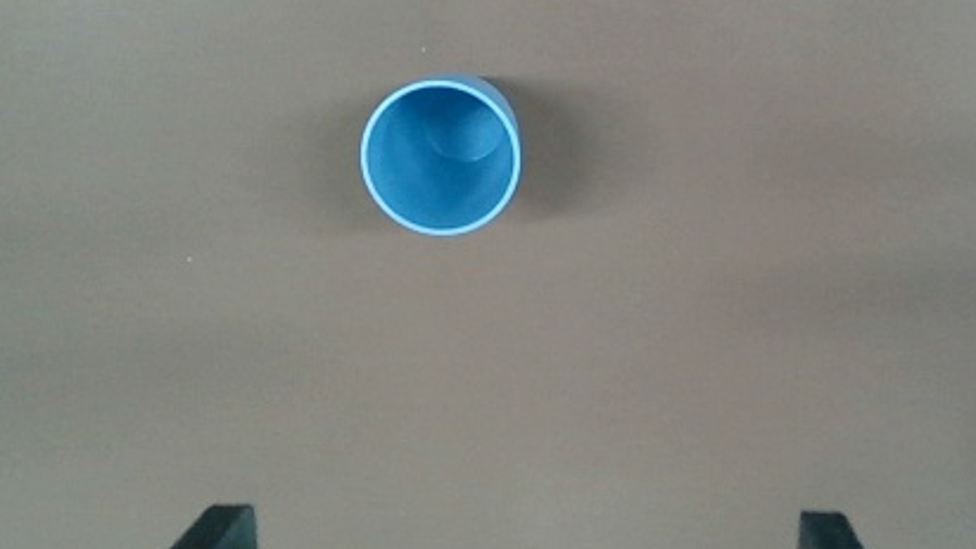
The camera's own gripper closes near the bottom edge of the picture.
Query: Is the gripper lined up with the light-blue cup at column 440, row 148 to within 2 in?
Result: no
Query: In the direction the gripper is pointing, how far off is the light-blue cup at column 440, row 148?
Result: approx. 40.6 cm
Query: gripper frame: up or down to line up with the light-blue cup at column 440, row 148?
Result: up
